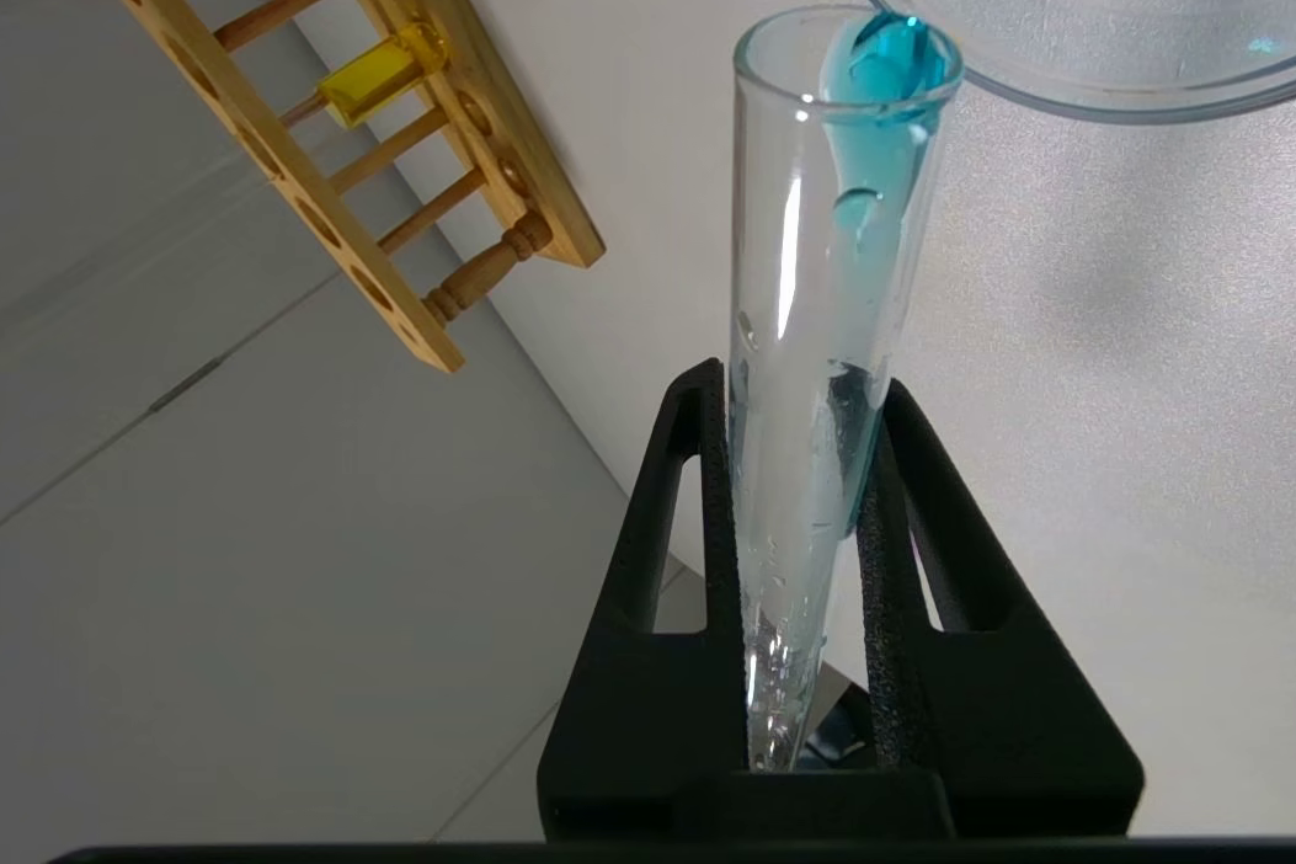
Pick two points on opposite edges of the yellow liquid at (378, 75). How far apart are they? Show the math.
Real size: about 4.7 cm
Endpoints: (331, 107), (437, 36)
Size in pixels = sqrt((437 - 331)^2 + (107 - 36)^2) = 128 px
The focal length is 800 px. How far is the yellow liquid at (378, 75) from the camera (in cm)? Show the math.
Depth = focal length * real size / size in pixels = 800 * 4.7 / 128 = 29.4 cm
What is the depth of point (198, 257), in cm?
44.1
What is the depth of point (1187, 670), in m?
0.252
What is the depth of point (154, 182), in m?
0.417
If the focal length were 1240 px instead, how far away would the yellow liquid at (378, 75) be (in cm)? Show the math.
Depth = focal length * real size / size in pixels = 1240 * 4.7 / 128 = 45.5 cm
